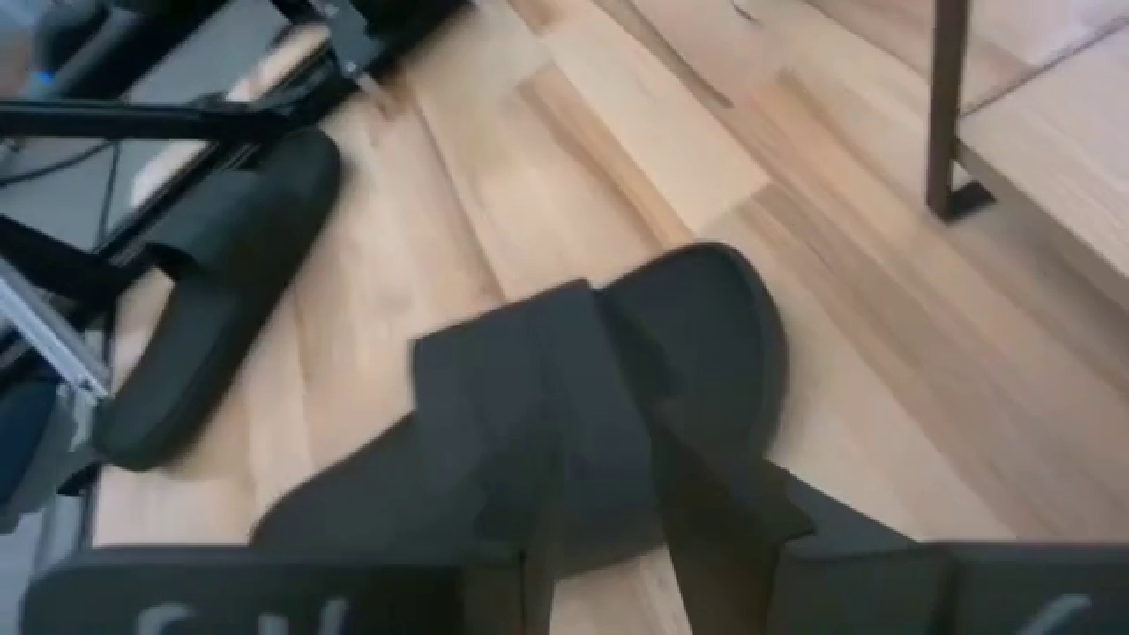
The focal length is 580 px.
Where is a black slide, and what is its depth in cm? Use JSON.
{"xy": [233, 239], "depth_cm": 35.4}
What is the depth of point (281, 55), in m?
0.561
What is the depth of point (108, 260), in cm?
50.8
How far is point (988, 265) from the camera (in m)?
0.198
